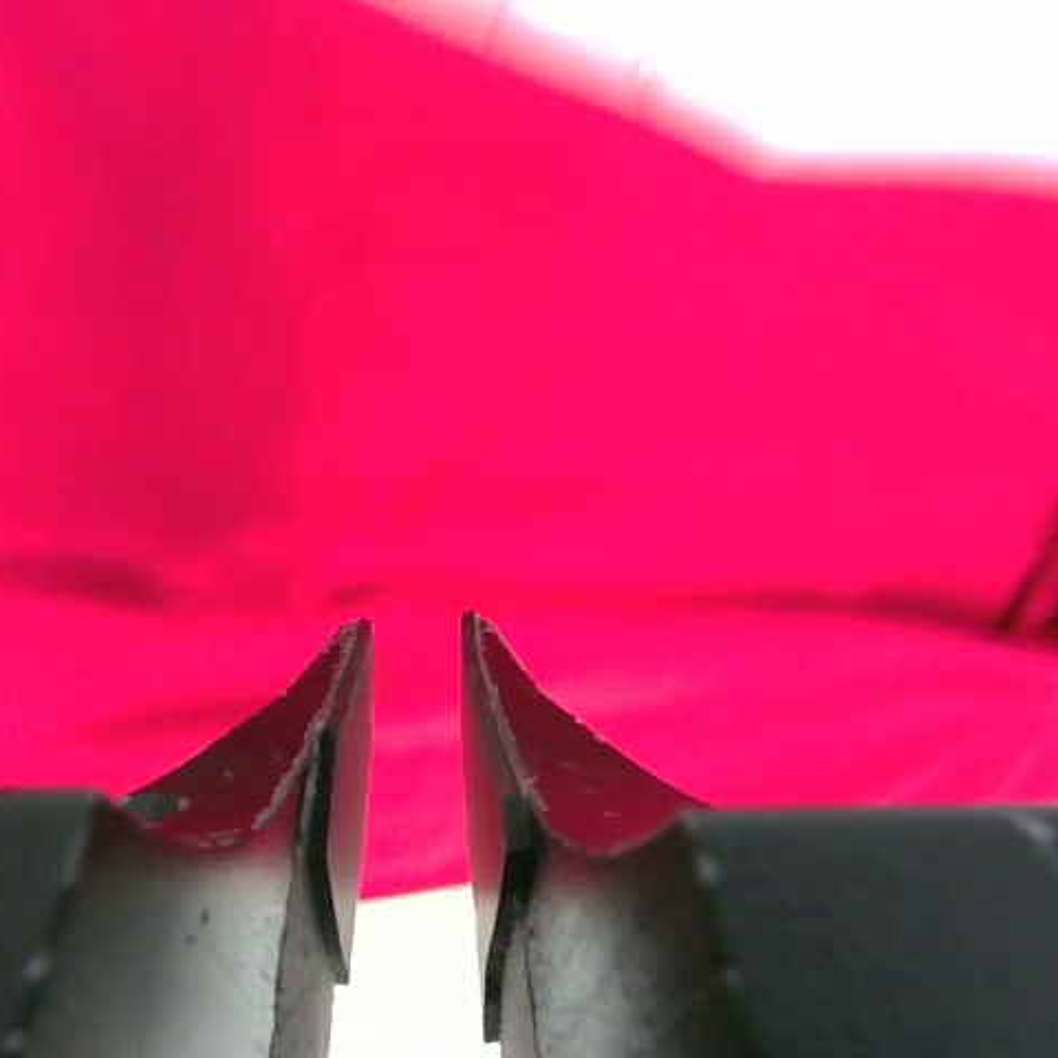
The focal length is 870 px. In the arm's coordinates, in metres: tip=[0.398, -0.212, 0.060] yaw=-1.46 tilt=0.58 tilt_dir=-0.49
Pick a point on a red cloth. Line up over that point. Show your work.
Red cloth: pixel (274, 303)
Where the gripper would land: (329, 523)
Error right in the picture ≈ -0.009 m
Error up in the picture ≈ 0.050 m
Picture right, in the arm's axes = (cos(yaw), sin(yaw)) = (cos(-1.46), sin(-1.46)) = (0.111, -0.994)
Picture up, in the arm's axes = (-sin(yaw), cos(yaw)) = (0.994, 0.111)
Move = error right * picture right + error up * picture up = -0.009 * (0.111, -0.994) + 0.050 * (0.994, 0.111) = (0.049, 0.014) m
New position = tip + move = (0.398, -0.212) + (0.049, 0.014) = (0.447, -0.198) m
Distance to move = sqrt(0.049^2 + 0.014^2) = 0.051 m
Lined up before the move (within 0.02 m)? 0.051 >= 0.02, so no
